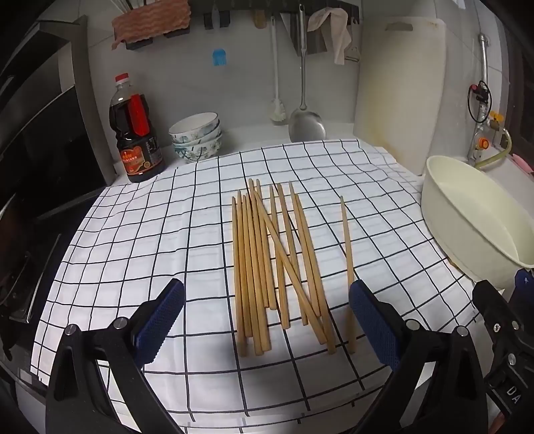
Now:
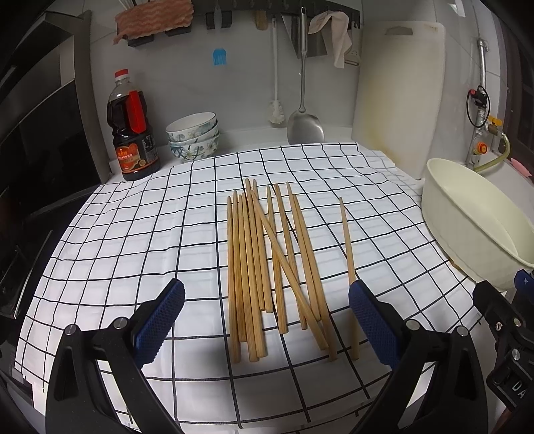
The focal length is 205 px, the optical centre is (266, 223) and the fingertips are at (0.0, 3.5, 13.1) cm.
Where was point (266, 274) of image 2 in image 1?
[270, 273]
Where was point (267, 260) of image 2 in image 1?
[270, 259]
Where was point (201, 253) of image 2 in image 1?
[208, 254]
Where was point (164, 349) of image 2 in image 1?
[176, 345]
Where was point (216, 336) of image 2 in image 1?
[224, 332]
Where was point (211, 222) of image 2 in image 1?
[216, 223]
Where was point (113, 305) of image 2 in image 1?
[126, 306]
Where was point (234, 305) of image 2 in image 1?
[240, 303]
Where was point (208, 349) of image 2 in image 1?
[217, 344]
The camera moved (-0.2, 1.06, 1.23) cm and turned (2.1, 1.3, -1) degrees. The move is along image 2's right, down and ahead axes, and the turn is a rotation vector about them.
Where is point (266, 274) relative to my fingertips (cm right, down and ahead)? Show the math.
In image 1: (270, 273)
Lens distortion: small
With the camera's turn undone = (270, 273) rotated by (-2.1, -1.3, 1) degrees = (264, 281)
Parallax in y = 281 - 274 = 7 px, too small to triangulate
Depth ≈ 20.2 cm
Right of the camera ≈ 0.0 cm
Down from the camera ≈ 5.2 cm
Offset = (right, down, depth) - fingertips = (0.0, 5.2, 20.2) - (0.0, 3.5, 13.1) = (0.0, 1.7, 7.1) cm
Is that point where the fingertips would close? no
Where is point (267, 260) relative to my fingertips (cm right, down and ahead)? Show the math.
In image 1: (270, 259)
Lens distortion: small
With the camera's turn undone = (270, 259) rotated by (-2.1, -1.3, 1) degrees = (265, 267)
Parallax in y = 267 - 260 = 7 px, too small to triangulate
Depth ≈ 22.1 cm
Right of the camera = (x - centre x) · depth / focal length = (267 - 266) · 22.1 / 205 = 0.1 cm
Down from the camera = (y - centre y) · depth / focal length = (260 - 223) · 22.1 / 205 = 4.0 cm
Offset = (right, down, depth) - fingertips = (0.1, 4.0, 22.1) - (0.0, 3.5, 13.1) = (0.1, 0.5, 9.0) cm
Is that point where the fingertips would close? no
